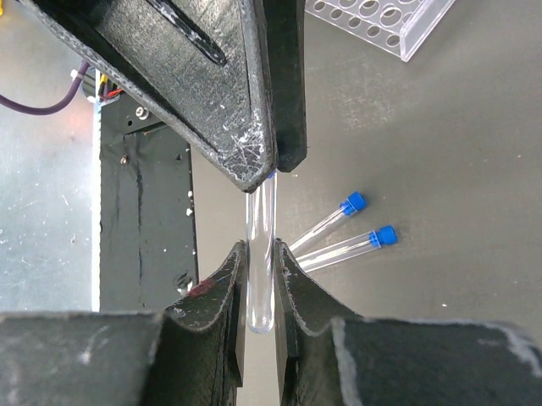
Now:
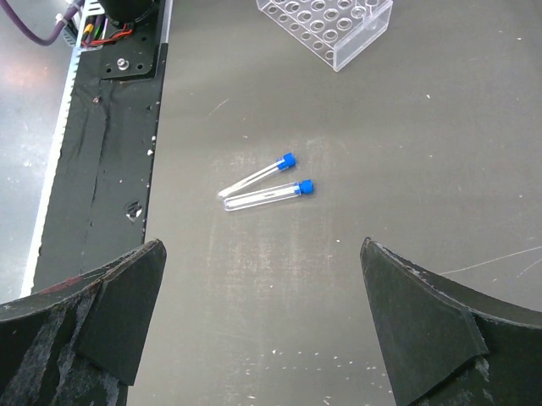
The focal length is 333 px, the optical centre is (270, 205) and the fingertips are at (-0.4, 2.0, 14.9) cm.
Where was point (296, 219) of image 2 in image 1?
[380, 280]
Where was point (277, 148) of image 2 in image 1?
[336, 186]
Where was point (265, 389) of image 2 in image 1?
out of view
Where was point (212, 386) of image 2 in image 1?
out of view
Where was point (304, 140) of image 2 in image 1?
[370, 170]
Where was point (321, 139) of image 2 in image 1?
[394, 163]
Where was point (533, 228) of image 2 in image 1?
out of view
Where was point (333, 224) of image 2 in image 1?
[433, 282]
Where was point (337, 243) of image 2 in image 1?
[444, 308]
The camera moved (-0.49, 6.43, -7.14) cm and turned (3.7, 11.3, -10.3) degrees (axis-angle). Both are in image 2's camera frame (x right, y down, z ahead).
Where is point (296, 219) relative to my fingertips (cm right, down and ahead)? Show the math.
Match in image 1: (380, 280)
Lens distortion: small
With the camera's turn undone = (380, 280) rotated by (-3.7, -11.3, 10.3) degrees = (296, 312)
Shift in y = 312 − 219 = 93 px
Pixels from centre = 312 − 205 = 107 px
Depth = (focal length × move down − pixels from centre × move ahead) / shift = (333 × 6.43 − 107 × (-7.14)) / 93 = (2141.19 − (-763.98)) / 93 = 2905.17 / 93 = 31.2 cm
Right of the camera = (x − centre x) × depth / focal length = (296 − 270) × 31.2 / 333 = 2.4 cm
Down from the camera = (y − centre y) × depth / focal length = (219 − 205) × 31.2 / 333 = 1.3 cm
From the fingertips = (right, down, depth) − fingertips = (2.4, 1.3, 31.2) − (-0.4, 2.0, 14.9) = (2.8, -0.7, 16.3) cm
Would closing now pinch that exact spot? no
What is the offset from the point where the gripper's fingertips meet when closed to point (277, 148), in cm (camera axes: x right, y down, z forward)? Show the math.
Match in image 1: (336, 186)
Lens distortion: small
With the camera's turn undone = (336, 186) rotated by (-3.7, -11.3, 10.3) degrees = (270, 214)
Shift in y = 214 − 148 = 66 px
Pixels from centre = 214 − 205 = 9 px
Depth = (focal length × move down − pixels from centre × move ahead) / shift = (333 × 6.43 − 9 × (-7.14)) / 66 = (2141.19 − (-64.26)) / 66 = 2205.45 / 66 = 33.4 cm
Right of the camera = (x − centre x) × depth / focal length = (277 − 270) × 33.4 / 333 = 0.7 cm
Down from the camera = (y − centre y) × depth / focal length = (148 − 205) × 33.4 / 333 = -5.7 cm
From the fingertips = (right, down, depth) − fingertips = (0.7, -5.7, 33.4) − (-0.4, 2.0, 14.9) = (1.1, -7.7, 18.5) cm
Would closing now pinch that exact spot? no
